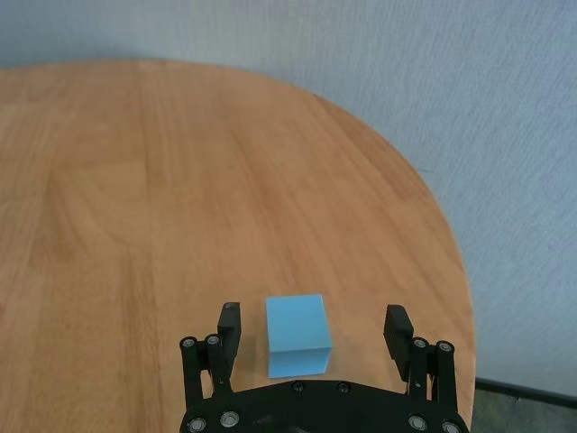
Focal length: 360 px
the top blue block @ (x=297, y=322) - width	1 inch.
